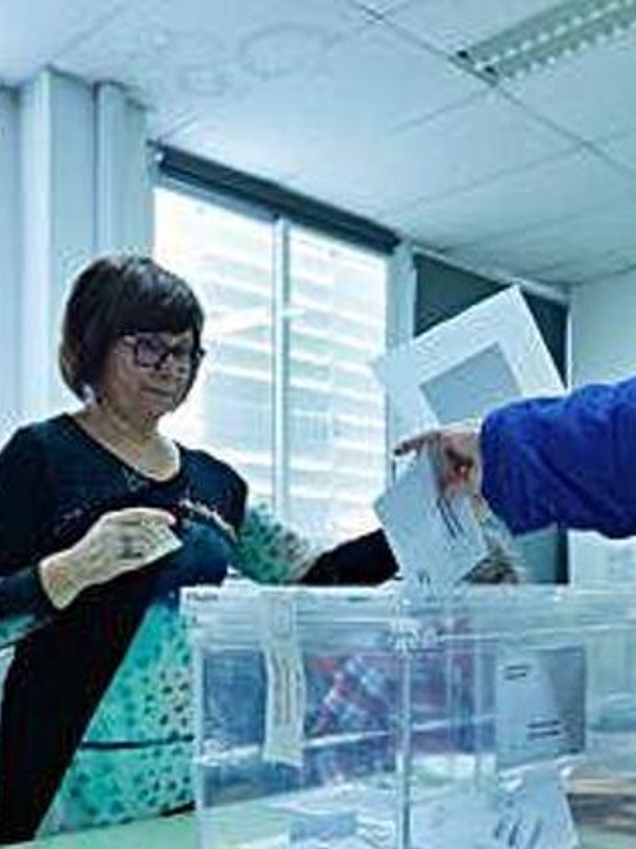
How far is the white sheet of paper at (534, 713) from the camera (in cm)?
109.8
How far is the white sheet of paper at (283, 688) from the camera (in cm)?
109.1
